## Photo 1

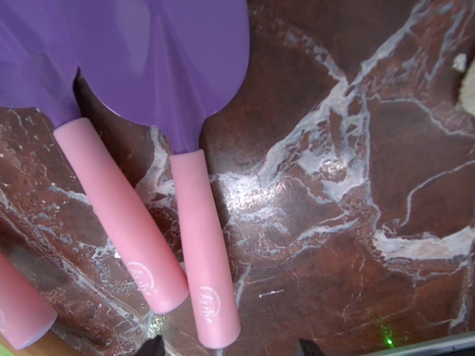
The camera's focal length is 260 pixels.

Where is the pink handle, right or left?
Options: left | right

left

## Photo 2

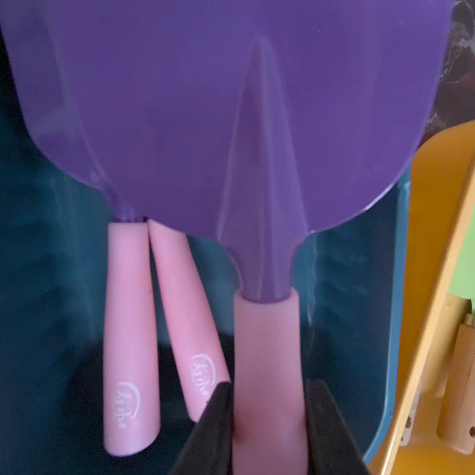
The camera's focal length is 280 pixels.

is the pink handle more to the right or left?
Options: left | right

left

